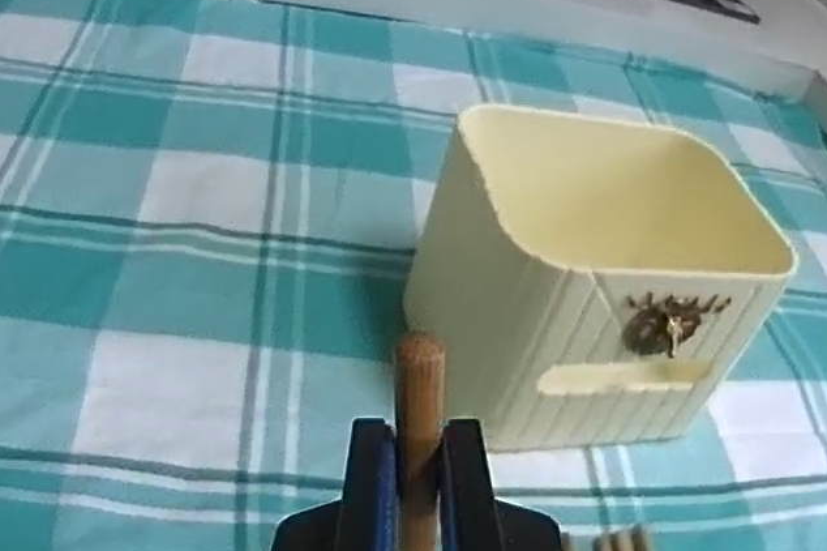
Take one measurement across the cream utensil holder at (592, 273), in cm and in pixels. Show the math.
Physical span ≈ 17.8 cm
Edge pixels: (578, 445), (622, 122)
Span in pixels = √((622 - 578)² + (445 - 122)²) = 326 px
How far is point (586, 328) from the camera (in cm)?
34.1
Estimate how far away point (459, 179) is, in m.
0.38
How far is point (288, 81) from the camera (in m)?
0.63
